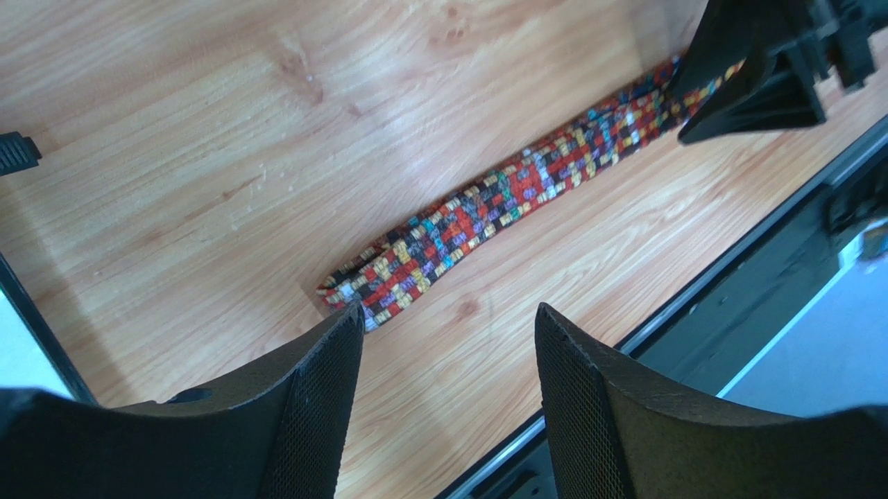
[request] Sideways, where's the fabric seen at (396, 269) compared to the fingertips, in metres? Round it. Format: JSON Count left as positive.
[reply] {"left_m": 0.03}
